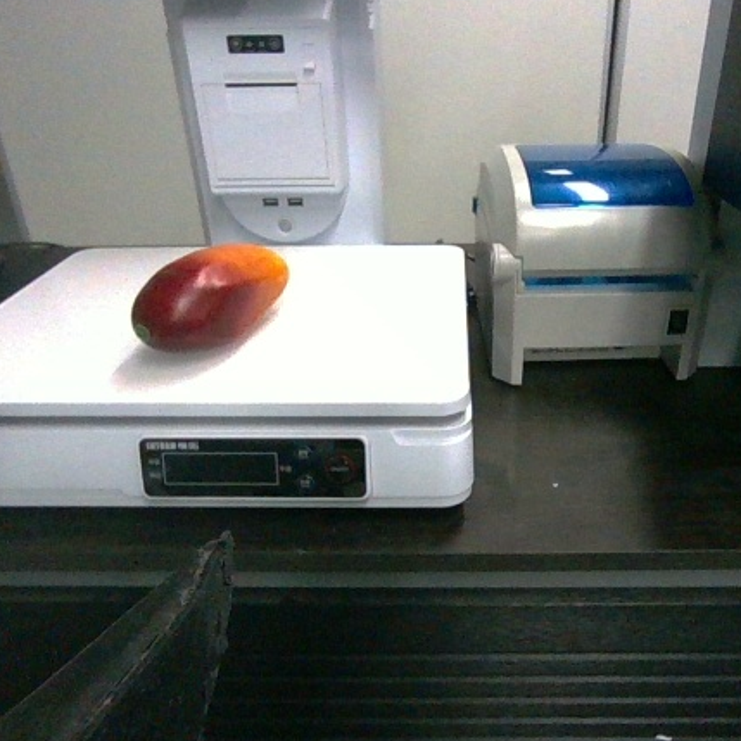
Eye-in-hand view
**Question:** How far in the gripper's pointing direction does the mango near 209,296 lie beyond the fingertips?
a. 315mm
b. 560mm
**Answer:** a. 315mm

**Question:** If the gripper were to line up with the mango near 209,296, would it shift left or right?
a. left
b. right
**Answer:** a. left

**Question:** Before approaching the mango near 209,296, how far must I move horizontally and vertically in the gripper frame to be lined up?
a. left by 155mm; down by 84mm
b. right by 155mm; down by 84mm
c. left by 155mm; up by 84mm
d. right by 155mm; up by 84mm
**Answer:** a. left by 155mm; down by 84mm

